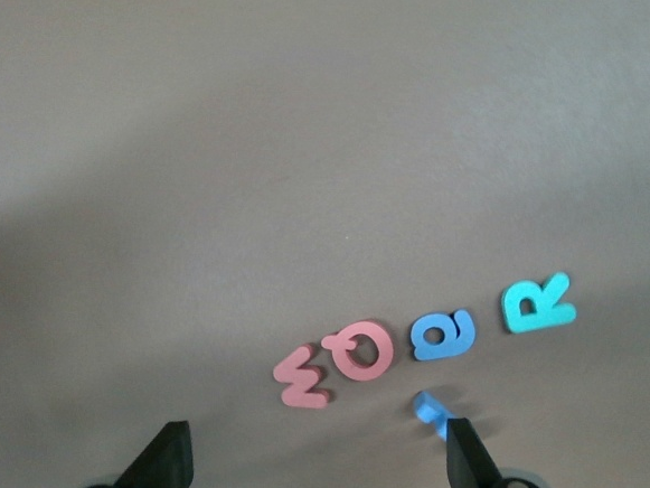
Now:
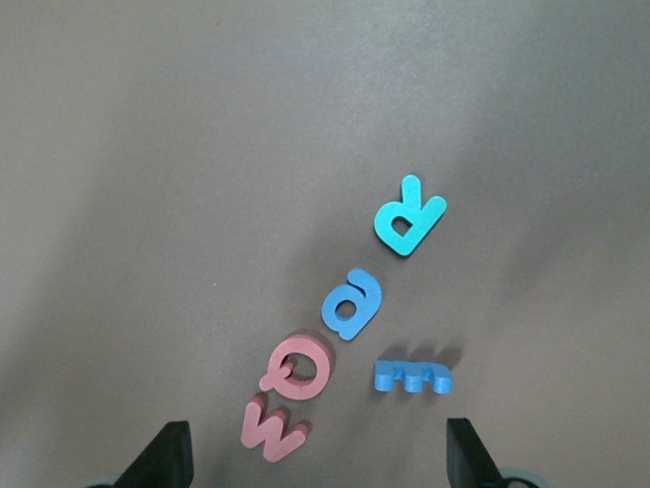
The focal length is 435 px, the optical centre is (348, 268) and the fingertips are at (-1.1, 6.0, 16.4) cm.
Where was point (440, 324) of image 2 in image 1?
[497, 396]
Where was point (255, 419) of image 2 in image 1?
[298, 362]
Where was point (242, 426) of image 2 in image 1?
[283, 360]
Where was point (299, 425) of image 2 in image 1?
[325, 392]
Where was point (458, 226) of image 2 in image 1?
[568, 340]
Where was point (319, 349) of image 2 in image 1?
[390, 349]
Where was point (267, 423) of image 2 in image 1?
[304, 372]
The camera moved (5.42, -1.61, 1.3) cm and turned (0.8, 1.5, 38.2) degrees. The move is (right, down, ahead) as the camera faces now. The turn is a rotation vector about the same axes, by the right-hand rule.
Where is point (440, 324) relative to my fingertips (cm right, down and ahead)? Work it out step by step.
Match in image 1: (497, 396)
Lens distortion: small
Without the rotation = (497, 396) rotated by (-0.8, -1.5, -38.2) degrees = (534, 286)
Disparity in x = 534 - 440 = 94 px
Pixels from centre = 534 - 348 = 186 px
Depth = (focal length × move right - pixels from centre × move ahead) / disparity = (435 × 5.42 - 186 × 1.3) / 94 = (2357.7 - 241.8) / 94 = 2115.9 / 94 = 22.5 cm
Right of the camera = (x - centre x) × depth / focal length = (440 - 348) × 22.5 / 435 = 4.8 cm
Down from the camera = (y - centre y) × depth / focal length = (324 - 268) × 22.5 / 435 = 2.9 cm
From the fingertips = (right, down, depth) - fingertips = (4.8, 2.9, 22.5) - (-1.1, 6.0, 16.4) = (5.9, -3.1, 6.1) cm
Between the fingers? no
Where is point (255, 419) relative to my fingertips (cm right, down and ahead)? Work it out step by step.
Match in image 1: (298, 362)
Lens distortion: small
Without the rotation = (298, 362) rotated by (-0.8, -1.5, -38.2) degrees = (358, 383)
Disparity in x = 358 - 255 = 103 px
Pixels from centre = 358 - 348 = 10 px
Depth = (focal length × move right - pixels from centre × move ahead) / disparity = (435 × 5.42 - 10 × 1.3) / 103 = (2357.7 - 13) / 103 = 2344.7 / 103 = 22.8 cm
Right of the camera = (x - centre x) × depth / focal length = (255 - 348) × 22.8 / 435 = -4.9 cm
Down from the camera = (y - centre y) × depth / focal length = (419 - 268) × 22.8 / 435 = 7.9 cm
From the fingertips = (right, down, depth) - fingertips = (-4.9, 7.9, 22.8) - (-1.1, 6.0, 16.4) = (-3.8, 1.9, 6.4) cm
Between the fingers? no
